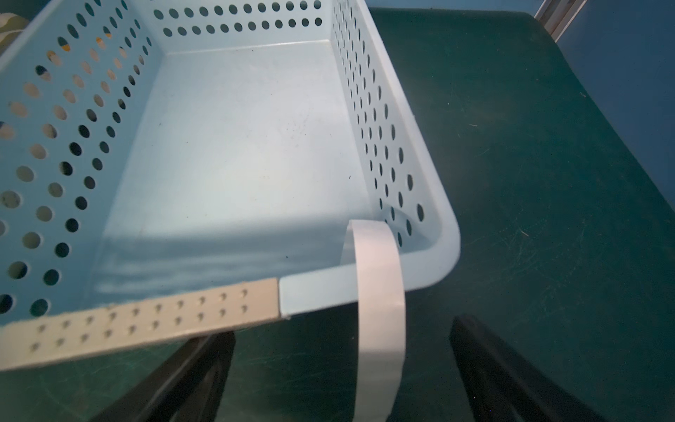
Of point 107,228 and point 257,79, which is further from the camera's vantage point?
point 257,79

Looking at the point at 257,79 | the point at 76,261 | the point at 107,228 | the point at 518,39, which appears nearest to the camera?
the point at 76,261

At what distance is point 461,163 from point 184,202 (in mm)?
231

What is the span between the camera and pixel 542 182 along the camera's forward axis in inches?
7.99

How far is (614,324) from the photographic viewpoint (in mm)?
150

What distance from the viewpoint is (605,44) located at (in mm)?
277

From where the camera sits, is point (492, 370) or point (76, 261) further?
point (76, 261)

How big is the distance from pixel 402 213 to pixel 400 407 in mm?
98

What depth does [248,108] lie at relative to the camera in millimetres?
230

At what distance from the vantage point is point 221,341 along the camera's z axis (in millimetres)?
90

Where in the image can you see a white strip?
[380, 310]

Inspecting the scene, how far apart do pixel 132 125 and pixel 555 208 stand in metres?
0.363

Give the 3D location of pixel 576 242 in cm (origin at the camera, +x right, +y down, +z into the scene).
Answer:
(17.8, 3.2, 17.6)

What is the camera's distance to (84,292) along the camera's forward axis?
0.491ft

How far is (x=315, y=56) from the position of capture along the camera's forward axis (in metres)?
0.270

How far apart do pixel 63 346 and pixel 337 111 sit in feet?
0.710

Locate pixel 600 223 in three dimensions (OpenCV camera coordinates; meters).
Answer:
(0.205, 0.019, 0.185)

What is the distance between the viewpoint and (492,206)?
0.189m
